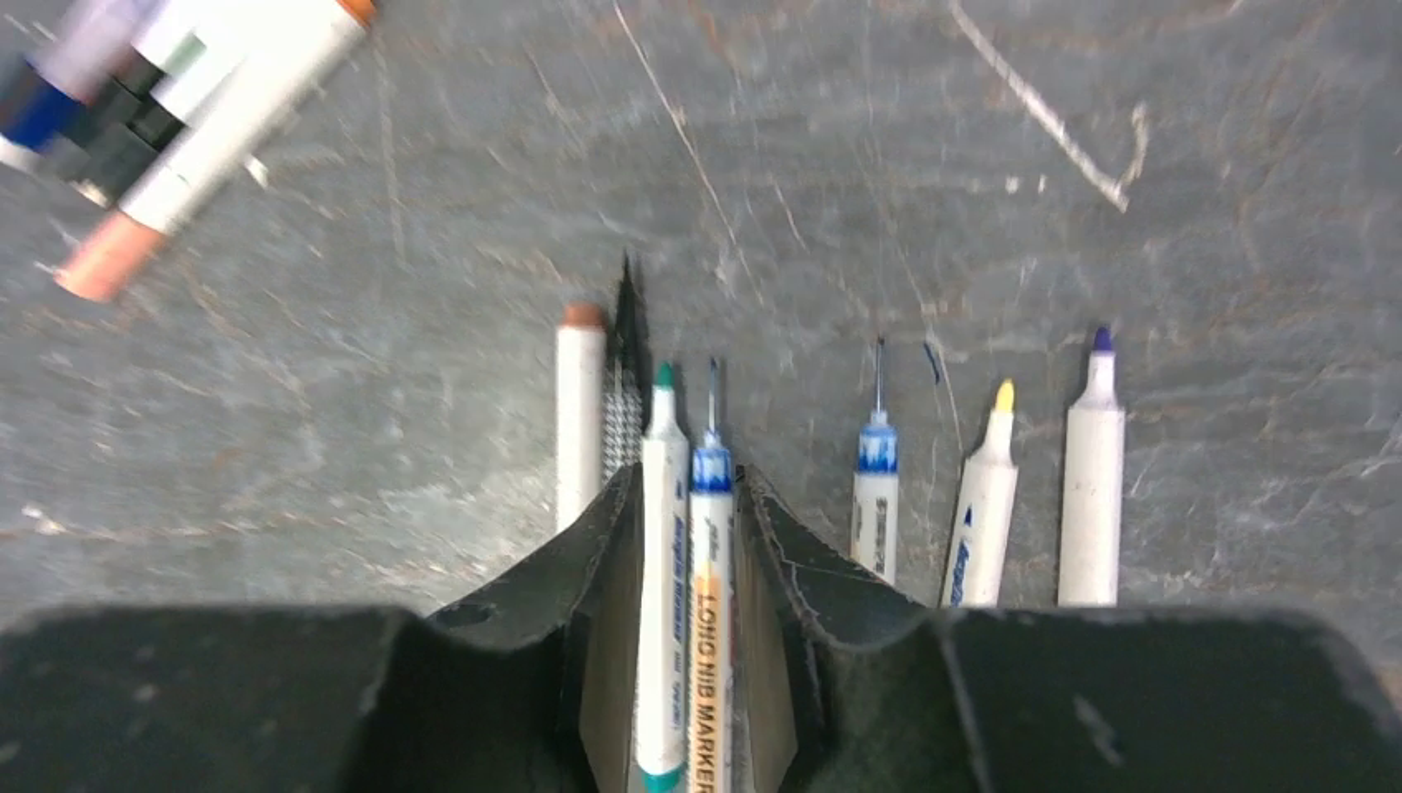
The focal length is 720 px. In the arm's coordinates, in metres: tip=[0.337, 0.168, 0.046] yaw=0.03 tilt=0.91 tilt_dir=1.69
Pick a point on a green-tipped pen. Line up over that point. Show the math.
Green-tipped pen: pixel (663, 496)
Going straight down, the gripper lands at: (707, 466)
Error right in the image ≈ -0.011 m
Error up in the image ≈ -0.009 m
Image right, in the arm's axes = (cos(yaw), sin(yaw)) = (cos(0.03), sin(0.03)) = (1.000, 0.030)
Image up, in the arm's axes = (-sin(yaw), cos(yaw)) = (-0.030, 1.000)
Move = error right × image right + error up × image up = -0.011 × (1.000, 0.030) + (-0.009) × (-0.030, 1.000) = (-0.011, -0.009) m
Goal = tip + move = (0.337, 0.168) + (-0.011, -0.009) = (0.326, 0.159) m
Length of the move = √((-0.011)² + (-0.009)²) = 0.014 m
Lined up before moving (within 0.02 m)? 0.014 < 0.02, so yes
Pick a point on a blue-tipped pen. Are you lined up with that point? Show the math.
Blue-tipped pen: pixel (710, 529)
Going straight down, the gripper lands at: (707, 466)
Error right in the image ≈ 0.000 m
Error up in the image ≈ -0.017 m
Image right, in the arm's axes = (cos(yaw), sin(yaw)) = (cos(0.03), sin(0.03)) = (1.000, 0.030)
Image up, in the arm's axes = (-sin(yaw), cos(yaw)) = (-0.030, 1.000)
Move = error right × image right + error up × image up = 0.000 × (1.000, 0.030) + (-0.017) × (-0.030, 1.000) = (0.001, -0.017) m
Goal = tip + move = (0.337, 0.168) + (0.001, -0.017) = (0.338, 0.151) m
Length of the move = √(0.001² + (-0.017)²) = 0.017 m
Lined up (within 0.02 m)? 0.017 < 0.02, so yes
